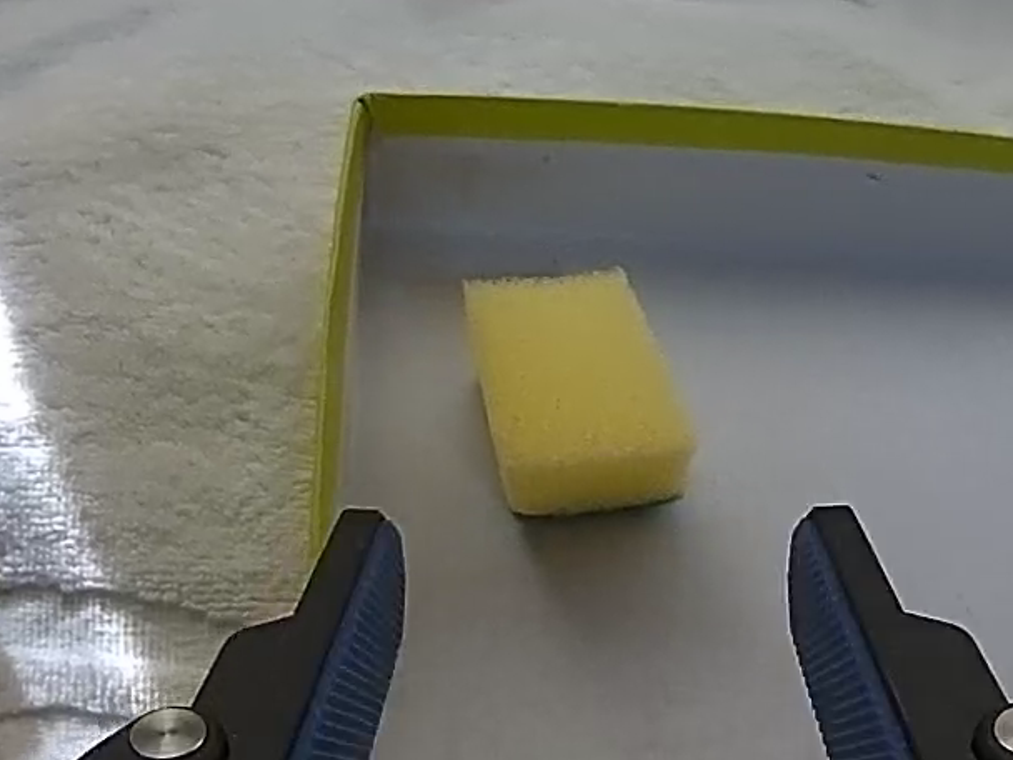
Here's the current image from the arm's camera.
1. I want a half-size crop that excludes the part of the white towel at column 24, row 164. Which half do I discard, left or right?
Left.
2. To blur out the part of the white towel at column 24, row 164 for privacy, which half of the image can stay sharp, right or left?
Right.
